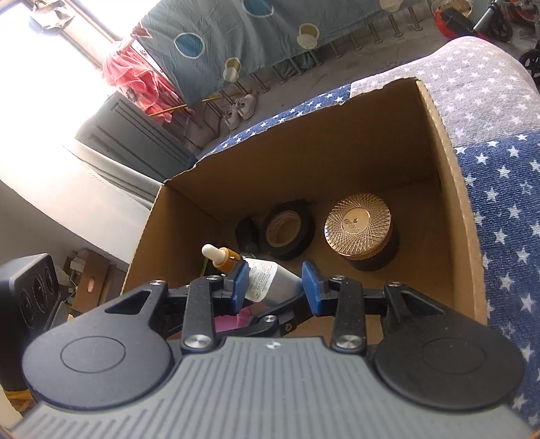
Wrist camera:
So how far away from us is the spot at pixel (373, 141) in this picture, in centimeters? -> Its depth is about 20.2 centimeters.
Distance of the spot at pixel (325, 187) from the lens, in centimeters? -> 27.0 centimeters.
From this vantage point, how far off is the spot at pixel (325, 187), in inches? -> I'd estimate 10.6 inches.
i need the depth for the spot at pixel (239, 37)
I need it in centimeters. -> 138.1 centimeters.
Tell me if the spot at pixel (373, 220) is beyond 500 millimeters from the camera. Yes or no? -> no
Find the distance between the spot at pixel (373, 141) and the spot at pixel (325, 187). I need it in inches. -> It's about 3.2 inches.
